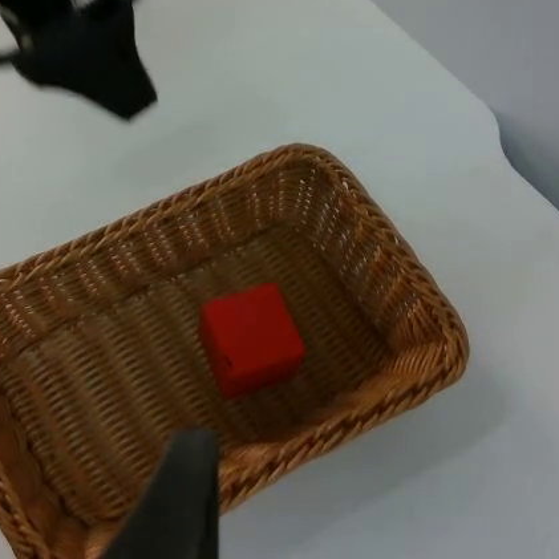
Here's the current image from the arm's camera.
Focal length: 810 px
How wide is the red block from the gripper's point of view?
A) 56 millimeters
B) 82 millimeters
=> A) 56 millimeters
